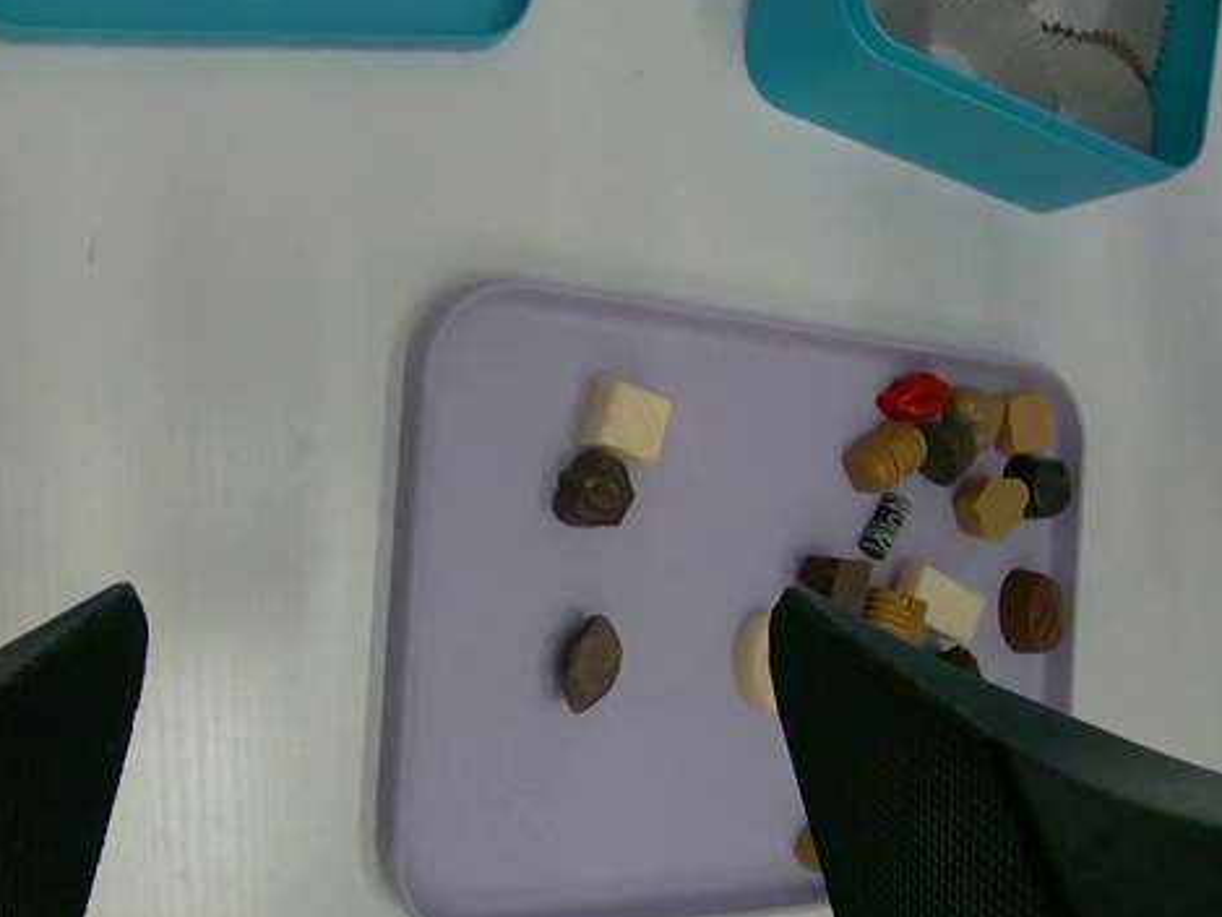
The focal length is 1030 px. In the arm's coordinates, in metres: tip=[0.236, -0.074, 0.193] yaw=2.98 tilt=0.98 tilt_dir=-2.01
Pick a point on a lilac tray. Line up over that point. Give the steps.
Lilac tray: at (538, 824)
Going straight down, the gripper lands at: (242, 576)
Offset right in the image ≈ 0.101 m
Offset up in the image ≈ -0.086 m
Image right, in the arm's axes = (cos(yaw), sin(yaw)) = (cos(2.98), sin(2.98)) = (-0.987, 0.161)
Image up, in the arm's axes = (-sin(yaw), cos(yaw)) = (-0.161, -0.987)
Move = offset right × image right + offset up × image up = 0.101 × (-0.987, 0.161) + (-0.086) × (-0.161, -0.987) = (-0.086, 0.101) m
Target = tip + move = (0.236, -0.074) + (-0.086, 0.101) = (0.150, 0.027) m
Distance to move = √((-0.086)² + 0.101²) = 0.133 m
Lined up already (within 0.02 m)? 0.133 ≥ 0.02, so no
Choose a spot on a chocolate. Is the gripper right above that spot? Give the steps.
Chocolate: at (595, 488)
Going straight down, the gripper lands at: (242, 576)
Offset right in the image ≈ 0.113 m
Offset up in the image ≈ 0.029 m
Image right, in the arm's axes = (cos(yaw), sin(yaw)) = (cos(2.98), sin(2.98)) = (-0.987, 0.161)
Image up, in the arm's axes = (-sin(yaw), cos(yaw)) = (-0.161, -0.987)
Move = offset right × image right + offset up × image up = 0.113 × (-0.987, 0.161) + 0.029 × (-0.161, -0.987) = (-0.116, -0.010) m
Target = tip + move = (0.236, -0.074) + (-0.116, -0.010) = (0.120, -0.084) m
Distance to move = √((-0.116)² + (-0.010)²) = 0.116 m
Lined up (within 0.02 m)? 0.116 ≥ 0.02, so no
